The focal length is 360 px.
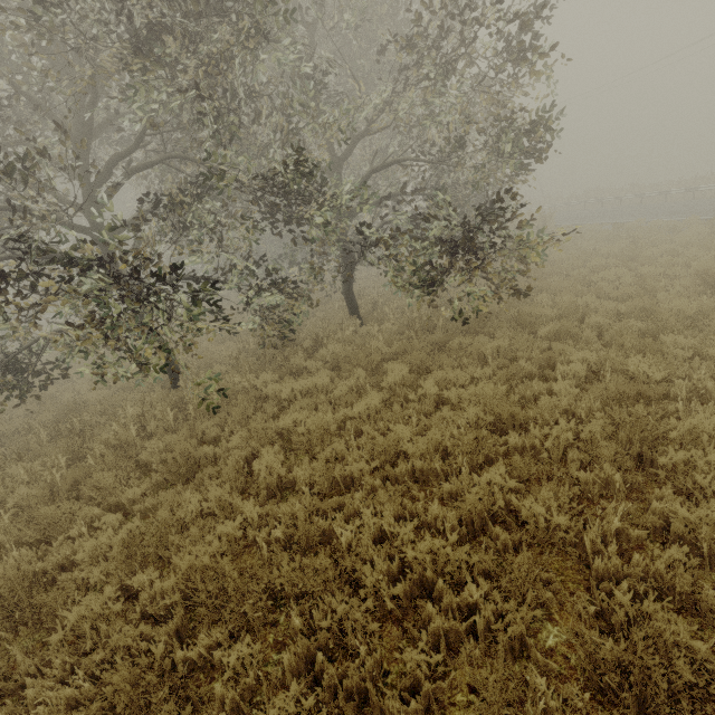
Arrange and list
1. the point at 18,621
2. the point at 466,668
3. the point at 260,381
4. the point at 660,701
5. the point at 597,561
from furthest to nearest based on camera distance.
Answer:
the point at 260,381, the point at 18,621, the point at 597,561, the point at 466,668, the point at 660,701

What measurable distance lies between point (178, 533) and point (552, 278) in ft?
43.7

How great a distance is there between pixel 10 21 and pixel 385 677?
30.5 feet

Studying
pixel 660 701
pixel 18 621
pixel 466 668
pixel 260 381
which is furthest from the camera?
pixel 260 381

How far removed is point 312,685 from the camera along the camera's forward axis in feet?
9.98

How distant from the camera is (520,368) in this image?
720 centimetres

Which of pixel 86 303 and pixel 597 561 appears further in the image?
pixel 86 303

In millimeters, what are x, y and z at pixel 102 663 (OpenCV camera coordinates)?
(-2530, 3028, 3543)

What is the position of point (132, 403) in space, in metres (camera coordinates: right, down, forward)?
(-5.83, 1.20, 9.26)

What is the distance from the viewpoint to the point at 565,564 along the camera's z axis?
3.67m

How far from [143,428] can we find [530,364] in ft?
29.2

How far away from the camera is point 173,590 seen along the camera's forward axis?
13.5 feet

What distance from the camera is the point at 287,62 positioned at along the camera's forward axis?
6664 mm

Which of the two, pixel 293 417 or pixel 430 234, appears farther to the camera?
pixel 430 234

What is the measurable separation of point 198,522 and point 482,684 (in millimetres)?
4168

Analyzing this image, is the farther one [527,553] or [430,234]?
[430,234]

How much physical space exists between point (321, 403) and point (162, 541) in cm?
367

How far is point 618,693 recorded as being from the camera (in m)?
2.51

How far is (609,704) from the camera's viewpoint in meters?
2.67

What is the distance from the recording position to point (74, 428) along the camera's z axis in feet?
27.2

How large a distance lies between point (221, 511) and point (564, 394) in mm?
5822

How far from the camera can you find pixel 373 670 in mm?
3053

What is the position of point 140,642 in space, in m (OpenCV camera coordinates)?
(-2.08, 2.73, 3.42)
